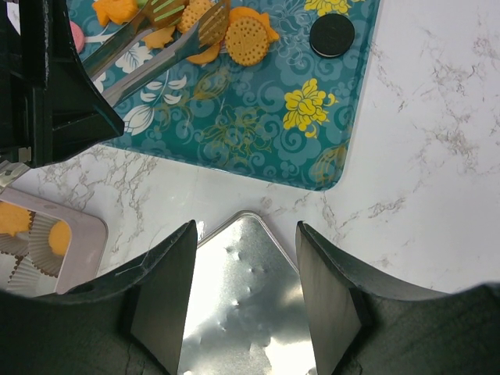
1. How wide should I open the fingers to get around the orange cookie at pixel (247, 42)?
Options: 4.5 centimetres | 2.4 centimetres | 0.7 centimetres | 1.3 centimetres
4.5 centimetres
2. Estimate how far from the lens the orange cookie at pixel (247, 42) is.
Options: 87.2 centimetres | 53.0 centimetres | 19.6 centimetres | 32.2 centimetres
32.2 centimetres
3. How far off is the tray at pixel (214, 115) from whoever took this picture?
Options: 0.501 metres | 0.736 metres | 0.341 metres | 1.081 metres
0.341 metres
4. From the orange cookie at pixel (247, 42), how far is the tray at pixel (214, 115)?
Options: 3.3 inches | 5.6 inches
3.3 inches
